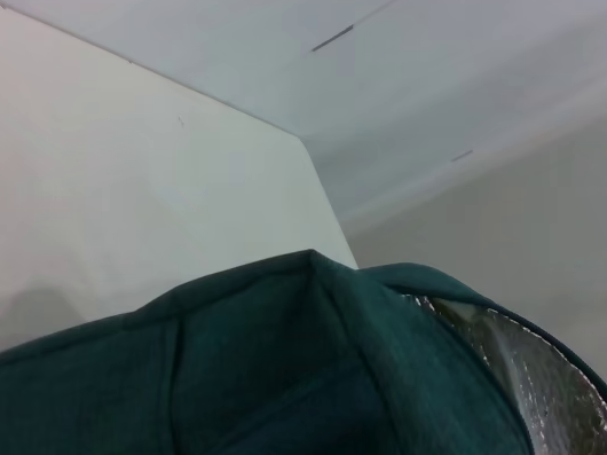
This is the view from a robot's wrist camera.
What's the distance from my viewpoint to the spot at <466, 54>, in centimeters? Answer: approximately 82.0 centimeters
What's the distance to the spot at <128, 55> from the camera position, in centimeters? Answer: approximately 54.2 centimeters
So how far away from us is the spot at <545, 202> in this picture, in centimeters? Answer: approximately 153.1 centimeters
The spot at <564, 18> or the spot at <31, 305>: which one is nearer the camera? Answer: the spot at <31, 305>
How far does the spot at <375, 155> lie from the point of view of this shot, in centimeters? Answer: approximately 108.6 centimeters
What depth does the camera see the spot at <239, 142> at, in centimeters? Answer: approximately 69.6 centimeters
